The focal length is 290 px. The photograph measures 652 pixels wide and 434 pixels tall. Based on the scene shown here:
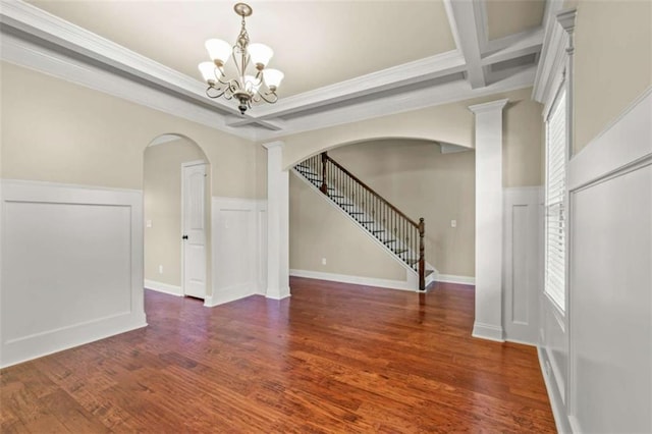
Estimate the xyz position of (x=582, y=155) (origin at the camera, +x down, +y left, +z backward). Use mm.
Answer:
(-294, -1224, -1400)

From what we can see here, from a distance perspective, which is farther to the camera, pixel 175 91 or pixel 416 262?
pixel 416 262

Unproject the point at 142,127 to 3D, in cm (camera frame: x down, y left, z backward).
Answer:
(-108, 222, -354)

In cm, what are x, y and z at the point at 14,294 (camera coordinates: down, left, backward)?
(70, 278, -262)

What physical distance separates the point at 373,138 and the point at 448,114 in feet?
3.17

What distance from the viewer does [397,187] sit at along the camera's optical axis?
653 centimetres

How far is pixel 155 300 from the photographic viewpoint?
4.71 m

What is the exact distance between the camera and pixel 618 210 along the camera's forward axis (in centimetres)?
101

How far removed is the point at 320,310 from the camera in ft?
13.8

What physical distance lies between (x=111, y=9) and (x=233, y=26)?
0.90 m

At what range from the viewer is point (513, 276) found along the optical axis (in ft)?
10.2

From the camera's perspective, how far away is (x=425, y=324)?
3.62 metres

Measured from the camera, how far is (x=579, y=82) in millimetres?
1528

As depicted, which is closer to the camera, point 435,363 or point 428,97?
point 435,363

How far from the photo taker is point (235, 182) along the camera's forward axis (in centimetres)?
477

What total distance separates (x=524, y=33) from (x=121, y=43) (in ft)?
11.8

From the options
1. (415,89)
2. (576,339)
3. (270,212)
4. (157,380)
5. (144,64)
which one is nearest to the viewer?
(576,339)

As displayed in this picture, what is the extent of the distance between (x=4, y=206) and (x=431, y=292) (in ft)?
18.1

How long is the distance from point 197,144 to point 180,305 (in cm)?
241

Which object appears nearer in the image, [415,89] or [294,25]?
[294,25]

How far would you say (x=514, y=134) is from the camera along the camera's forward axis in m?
3.12

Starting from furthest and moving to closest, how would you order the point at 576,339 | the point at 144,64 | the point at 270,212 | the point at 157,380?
the point at 270,212, the point at 144,64, the point at 157,380, the point at 576,339

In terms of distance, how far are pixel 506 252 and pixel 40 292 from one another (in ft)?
15.3
